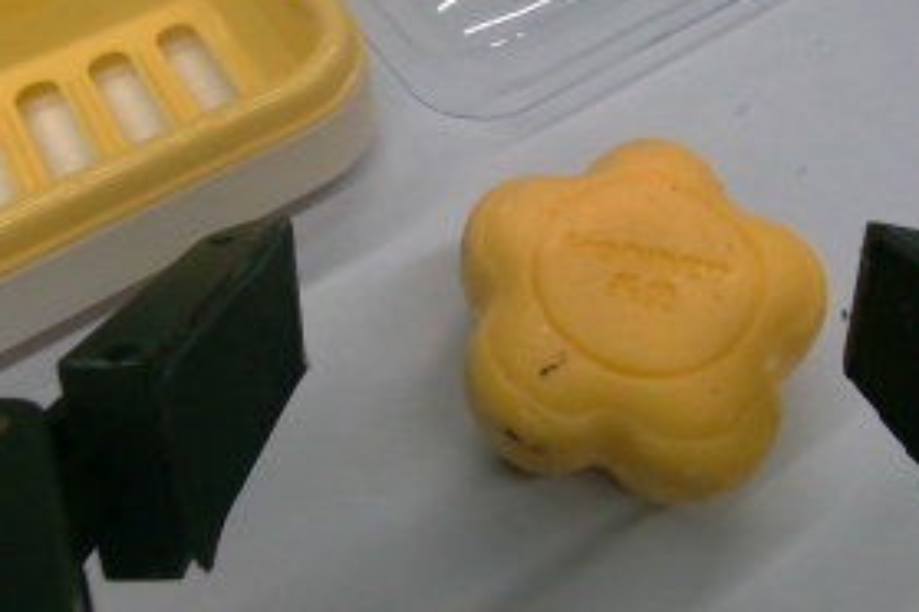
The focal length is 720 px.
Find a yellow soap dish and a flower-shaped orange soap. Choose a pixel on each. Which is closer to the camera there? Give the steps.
Yellow soap dish: at (37, 136), depth: about 16.6 cm
Flower-shaped orange soap: at (640, 314), depth: about 11.1 cm
Depths: 11.1 < 16.6
Closer: flower-shaped orange soap
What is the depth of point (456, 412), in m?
0.14
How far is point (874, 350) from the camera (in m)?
0.09
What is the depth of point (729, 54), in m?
0.19
